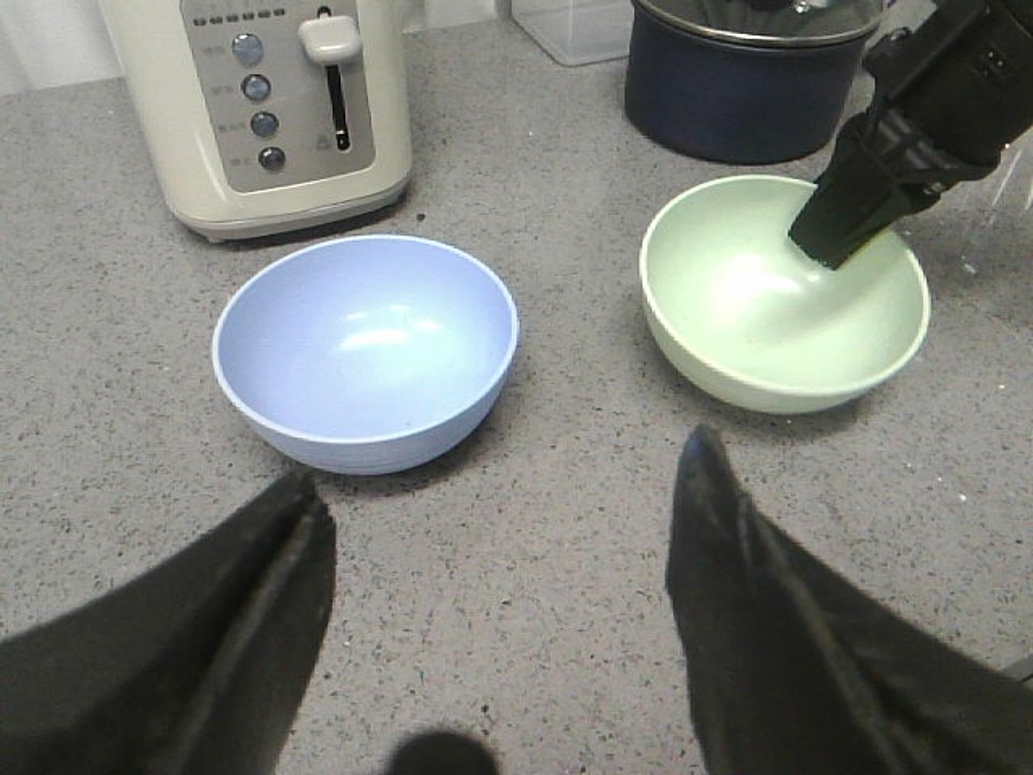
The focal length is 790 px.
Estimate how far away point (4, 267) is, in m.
0.461
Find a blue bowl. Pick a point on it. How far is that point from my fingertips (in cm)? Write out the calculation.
Where the fingertips would meet: pixel (514, 581), depth ≈ 11.6 cm
Blue bowl: pixel (363, 351), depth ≈ 40.3 cm
Ahead = object depth - fingertip depth = 40.3 - 11.6 = 28.7 cm
Right of the fingertips ≈ -7.7 cm
Down from the fingertips ≈ -3.5 cm
Total distance = √(ahead² + right² + down²) = √(28.7² + (-7.7)² + (-3.5)²) = 29.9 cm
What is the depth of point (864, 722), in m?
0.063
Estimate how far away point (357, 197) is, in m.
0.472
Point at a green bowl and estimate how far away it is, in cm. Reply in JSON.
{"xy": [780, 335], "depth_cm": 42.7}
